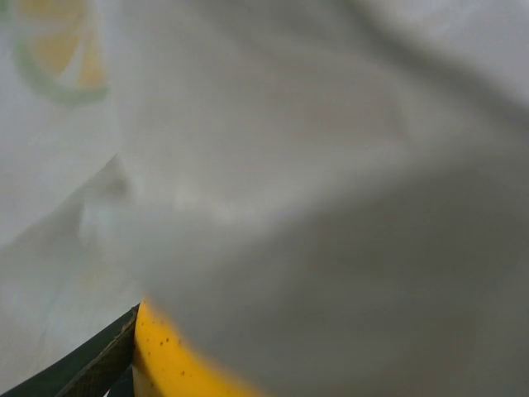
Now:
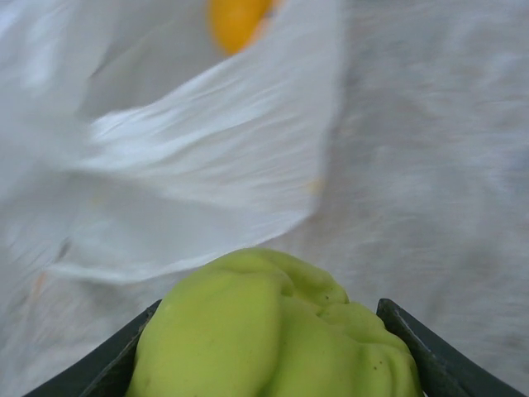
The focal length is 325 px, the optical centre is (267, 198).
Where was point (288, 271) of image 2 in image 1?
moved
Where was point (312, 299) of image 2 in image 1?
out of view
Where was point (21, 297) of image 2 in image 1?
out of view
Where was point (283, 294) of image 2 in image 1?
moved
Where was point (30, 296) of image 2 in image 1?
out of view
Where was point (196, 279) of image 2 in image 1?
moved
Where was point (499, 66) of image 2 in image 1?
out of view
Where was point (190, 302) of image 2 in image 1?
moved
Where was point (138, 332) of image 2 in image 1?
on the gripper
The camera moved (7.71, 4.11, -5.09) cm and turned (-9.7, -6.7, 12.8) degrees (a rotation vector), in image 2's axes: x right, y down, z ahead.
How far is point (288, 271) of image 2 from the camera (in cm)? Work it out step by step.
Match in image 1: it moved, so can't triangulate
Estimated depth ≈ 9.0 cm
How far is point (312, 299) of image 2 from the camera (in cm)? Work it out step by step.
Match in image 1: out of view, so can't triangulate
Estimated depth ≈ 9.1 cm
